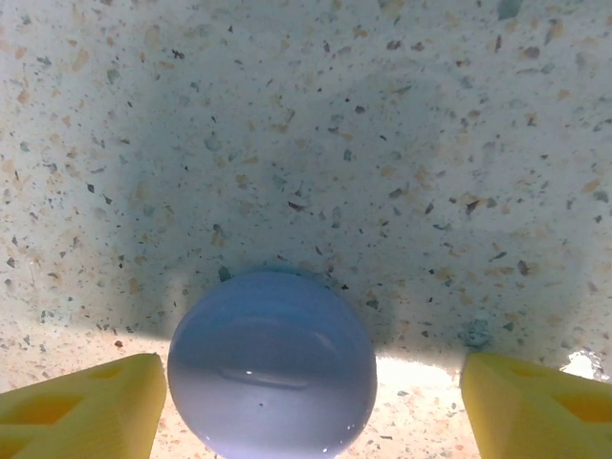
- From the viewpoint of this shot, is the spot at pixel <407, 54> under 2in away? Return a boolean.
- False
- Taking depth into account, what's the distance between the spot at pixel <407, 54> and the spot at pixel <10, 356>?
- Straight line: 5.6in.
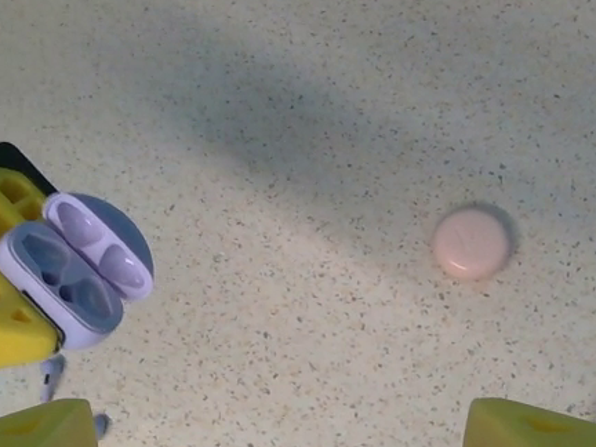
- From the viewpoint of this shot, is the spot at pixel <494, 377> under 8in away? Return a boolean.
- False
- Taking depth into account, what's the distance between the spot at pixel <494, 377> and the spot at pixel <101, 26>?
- Straight line: 19.3in.
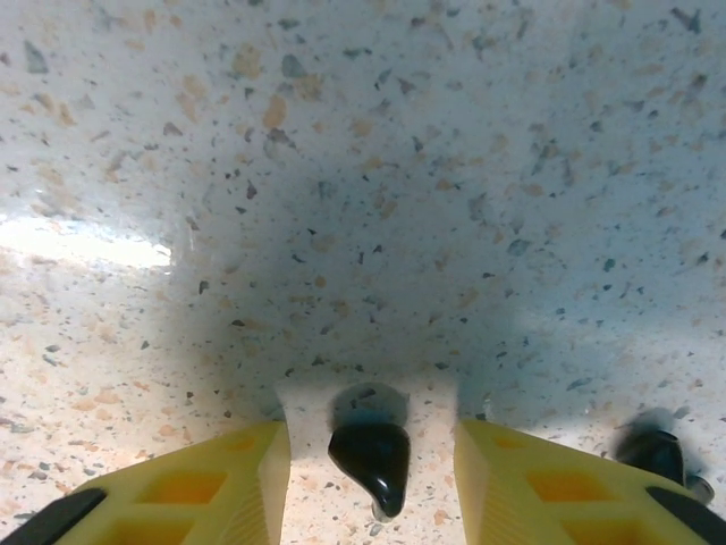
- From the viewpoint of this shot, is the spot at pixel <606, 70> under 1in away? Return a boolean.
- False
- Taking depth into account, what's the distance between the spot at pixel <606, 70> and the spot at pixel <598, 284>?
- Straight line: 1.4in.
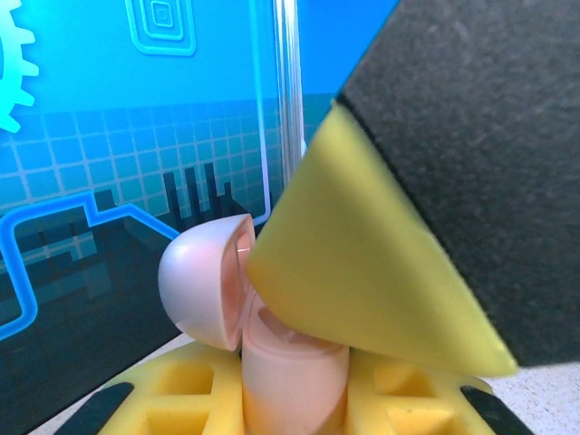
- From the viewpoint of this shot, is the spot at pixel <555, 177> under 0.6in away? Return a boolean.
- False
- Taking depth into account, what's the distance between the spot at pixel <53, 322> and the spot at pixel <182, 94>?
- Straight line: 15.4in.
